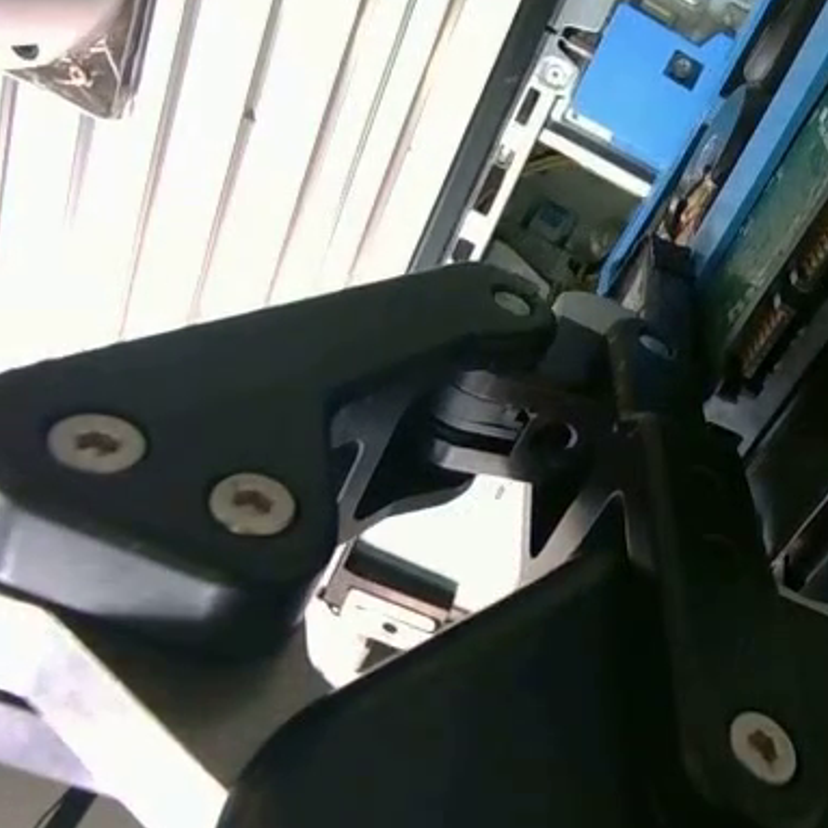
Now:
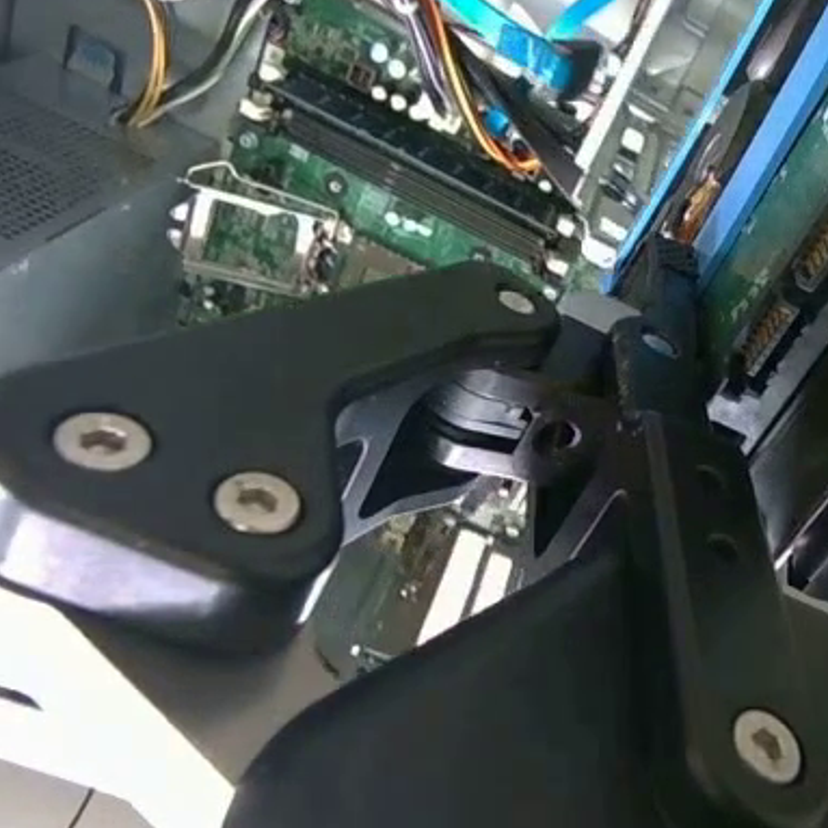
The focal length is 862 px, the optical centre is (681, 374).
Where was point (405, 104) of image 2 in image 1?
hidden
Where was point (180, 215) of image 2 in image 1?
hidden
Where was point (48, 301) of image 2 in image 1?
hidden
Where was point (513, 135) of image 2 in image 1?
out of view
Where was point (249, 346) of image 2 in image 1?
on the gripper
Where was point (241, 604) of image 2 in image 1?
on the gripper
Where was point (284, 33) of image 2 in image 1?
hidden
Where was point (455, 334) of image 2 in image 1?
on the gripper
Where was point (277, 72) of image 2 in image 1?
hidden
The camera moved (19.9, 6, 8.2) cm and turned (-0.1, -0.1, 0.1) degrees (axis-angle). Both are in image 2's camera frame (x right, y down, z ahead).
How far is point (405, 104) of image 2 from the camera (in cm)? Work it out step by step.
Same point in image 1: hidden, so can't triangulate
Depth by eye ≈ 37.7 cm
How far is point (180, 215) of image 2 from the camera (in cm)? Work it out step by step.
Same point in image 1: hidden, so can't triangulate
Depth by eye ≈ 38.8 cm
